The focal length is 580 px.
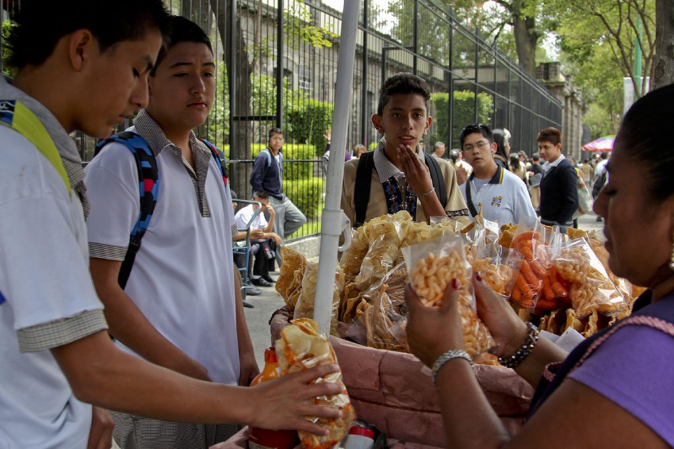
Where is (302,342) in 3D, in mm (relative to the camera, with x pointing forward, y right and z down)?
(1436, -85, 290)

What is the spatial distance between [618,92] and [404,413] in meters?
48.5

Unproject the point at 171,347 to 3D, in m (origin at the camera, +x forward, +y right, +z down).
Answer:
(1.74, -0.49, 0.37)

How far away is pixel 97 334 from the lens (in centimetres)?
113

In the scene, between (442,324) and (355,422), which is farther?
(355,422)

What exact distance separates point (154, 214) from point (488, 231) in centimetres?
131

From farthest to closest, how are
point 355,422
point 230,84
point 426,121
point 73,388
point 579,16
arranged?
point 579,16, point 230,84, point 426,121, point 355,422, point 73,388

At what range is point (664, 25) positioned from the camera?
245 inches

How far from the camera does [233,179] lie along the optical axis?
8758 millimetres

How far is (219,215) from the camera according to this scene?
203 centimetres

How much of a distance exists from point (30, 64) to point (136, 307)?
2.48ft

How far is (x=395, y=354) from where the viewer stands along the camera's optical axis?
1.66 metres

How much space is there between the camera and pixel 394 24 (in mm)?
11617

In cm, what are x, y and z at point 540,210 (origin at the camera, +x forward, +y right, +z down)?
(761, 265, -18)

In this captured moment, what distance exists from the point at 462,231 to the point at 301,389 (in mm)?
1151

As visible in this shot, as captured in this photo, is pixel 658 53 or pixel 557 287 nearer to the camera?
pixel 557 287

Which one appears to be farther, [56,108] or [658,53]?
[658,53]

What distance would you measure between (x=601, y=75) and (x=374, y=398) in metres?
36.1

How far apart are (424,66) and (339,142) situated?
42.1 ft

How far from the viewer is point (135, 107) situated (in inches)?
55.3

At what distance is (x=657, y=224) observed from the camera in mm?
1061

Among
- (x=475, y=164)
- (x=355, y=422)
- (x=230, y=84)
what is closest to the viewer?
(x=355, y=422)

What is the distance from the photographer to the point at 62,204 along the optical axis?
43.8 inches
